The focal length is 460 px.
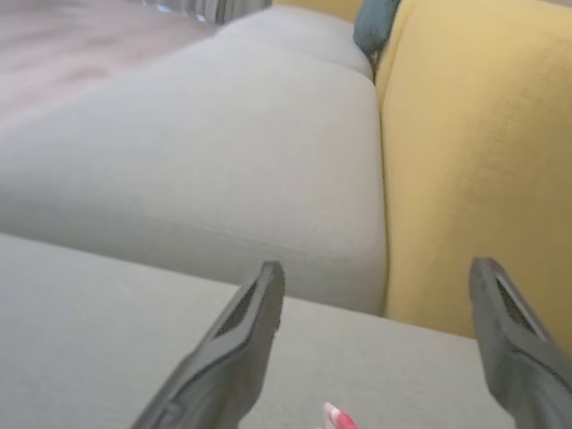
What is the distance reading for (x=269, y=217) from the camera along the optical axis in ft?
2.014

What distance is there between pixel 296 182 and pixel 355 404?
0.405 metres

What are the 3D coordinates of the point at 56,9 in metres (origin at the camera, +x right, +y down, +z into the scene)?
(-1.274, -1.151, 2.885)

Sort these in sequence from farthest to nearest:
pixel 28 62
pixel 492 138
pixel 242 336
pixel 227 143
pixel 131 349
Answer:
1. pixel 28 62
2. pixel 227 143
3. pixel 492 138
4. pixel 131 349
5. pixel 242 336

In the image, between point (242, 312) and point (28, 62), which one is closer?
point (242, 312)

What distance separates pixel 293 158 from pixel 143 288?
0.387 m

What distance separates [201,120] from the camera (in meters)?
0.793

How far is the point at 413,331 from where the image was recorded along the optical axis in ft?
1.488

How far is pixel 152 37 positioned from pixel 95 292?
104.60 inches

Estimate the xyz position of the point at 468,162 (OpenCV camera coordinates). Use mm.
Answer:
(193, -56, 470)

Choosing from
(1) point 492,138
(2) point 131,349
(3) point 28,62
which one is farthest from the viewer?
(3) point 28,62

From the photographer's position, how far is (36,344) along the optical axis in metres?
0.346

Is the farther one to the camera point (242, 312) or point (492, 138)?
point (492, 138)

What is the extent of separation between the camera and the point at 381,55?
5.558 ft

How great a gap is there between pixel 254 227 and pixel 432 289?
238mm

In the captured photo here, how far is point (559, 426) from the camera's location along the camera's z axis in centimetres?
5.9

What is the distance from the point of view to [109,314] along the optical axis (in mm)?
385

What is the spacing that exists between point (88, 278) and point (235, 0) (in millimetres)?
3531

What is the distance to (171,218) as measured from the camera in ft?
1.967

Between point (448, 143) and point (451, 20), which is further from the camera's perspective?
point (451, 20)

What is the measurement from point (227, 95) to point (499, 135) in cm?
61.1

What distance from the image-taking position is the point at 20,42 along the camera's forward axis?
2.209 m

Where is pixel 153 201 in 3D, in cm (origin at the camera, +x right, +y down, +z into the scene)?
(-16.1, -1.5, 60.9)
